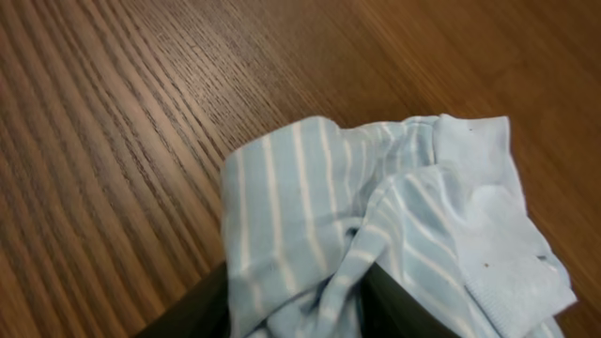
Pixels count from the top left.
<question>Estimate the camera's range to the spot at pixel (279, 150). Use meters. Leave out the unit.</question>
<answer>0.104</answer>
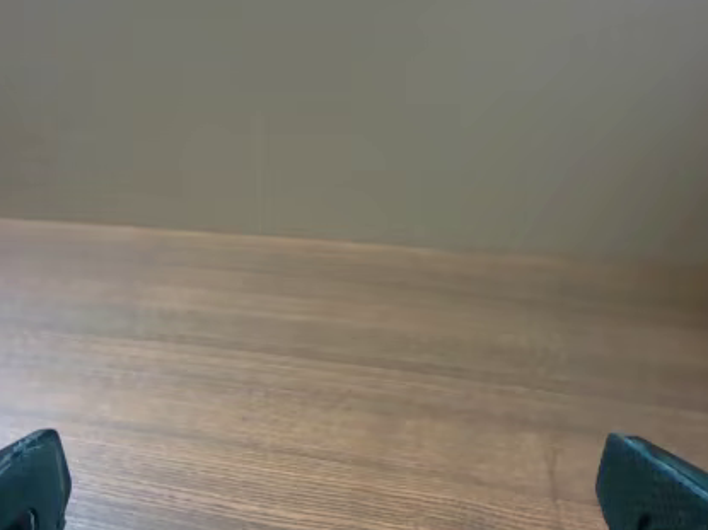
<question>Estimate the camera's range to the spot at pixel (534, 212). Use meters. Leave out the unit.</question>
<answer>0.585</answer>
